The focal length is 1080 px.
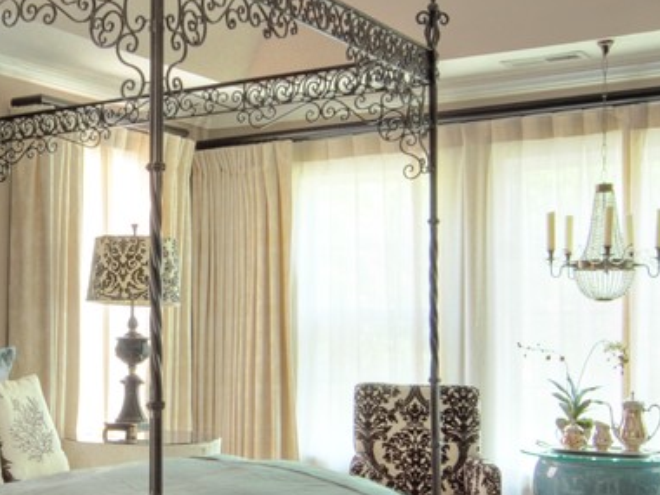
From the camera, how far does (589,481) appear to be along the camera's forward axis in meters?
4.62

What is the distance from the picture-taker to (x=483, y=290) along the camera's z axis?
18.8 ft

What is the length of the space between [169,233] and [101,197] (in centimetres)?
55

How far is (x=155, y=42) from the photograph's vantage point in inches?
93.6

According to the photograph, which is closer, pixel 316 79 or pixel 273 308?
pixel 316 79

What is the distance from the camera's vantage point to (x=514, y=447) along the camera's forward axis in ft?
18.5

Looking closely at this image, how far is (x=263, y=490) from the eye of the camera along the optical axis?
3.43 metres

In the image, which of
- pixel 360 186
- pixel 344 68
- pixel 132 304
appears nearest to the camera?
pixel 344 68

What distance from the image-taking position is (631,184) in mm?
5507

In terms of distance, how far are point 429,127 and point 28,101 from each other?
210cm

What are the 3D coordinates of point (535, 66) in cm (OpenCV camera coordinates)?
(94, -84, 549)

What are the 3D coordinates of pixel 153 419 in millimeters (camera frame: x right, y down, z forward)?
(-394, 387, 2396)

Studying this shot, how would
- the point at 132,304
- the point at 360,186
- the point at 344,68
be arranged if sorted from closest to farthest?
the point at 344,68, the point at 132,304, the point at 360,186

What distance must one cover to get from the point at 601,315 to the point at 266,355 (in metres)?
1.79

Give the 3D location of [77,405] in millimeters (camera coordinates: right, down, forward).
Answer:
(-1266, 795, 5311)

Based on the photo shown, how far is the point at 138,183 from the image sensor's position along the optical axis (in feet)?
19.8

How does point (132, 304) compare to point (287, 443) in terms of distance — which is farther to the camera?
point (287, 443)

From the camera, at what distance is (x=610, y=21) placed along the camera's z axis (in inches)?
194

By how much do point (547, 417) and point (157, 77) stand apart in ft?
12.2

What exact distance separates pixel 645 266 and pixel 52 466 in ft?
9.48

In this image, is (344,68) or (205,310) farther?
(205,310)

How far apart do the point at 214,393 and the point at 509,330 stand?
174 centimetres

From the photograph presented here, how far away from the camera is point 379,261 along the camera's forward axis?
19.8 feet
